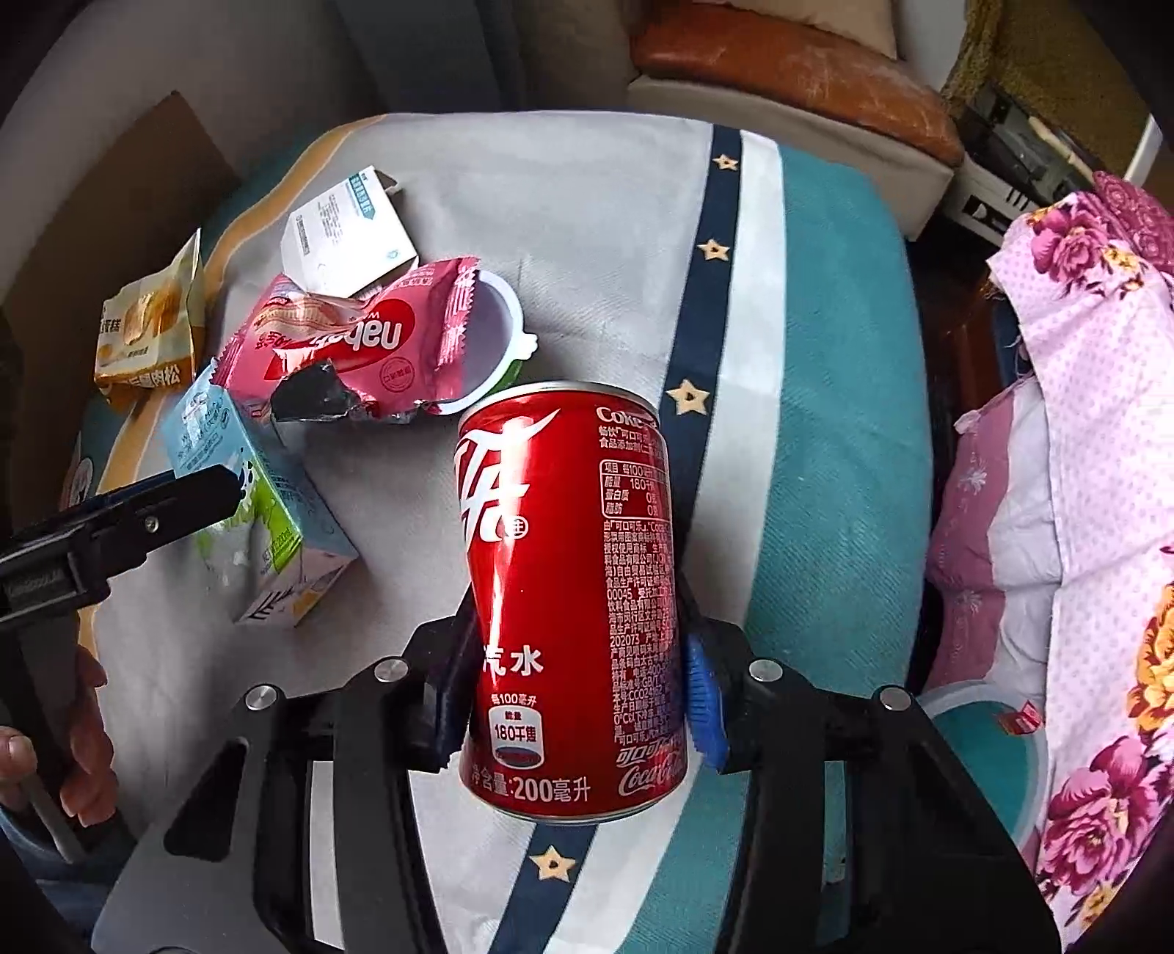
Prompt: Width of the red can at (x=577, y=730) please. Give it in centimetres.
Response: 4.1 centimetres.

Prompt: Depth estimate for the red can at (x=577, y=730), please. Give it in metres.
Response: 0.075 metres.

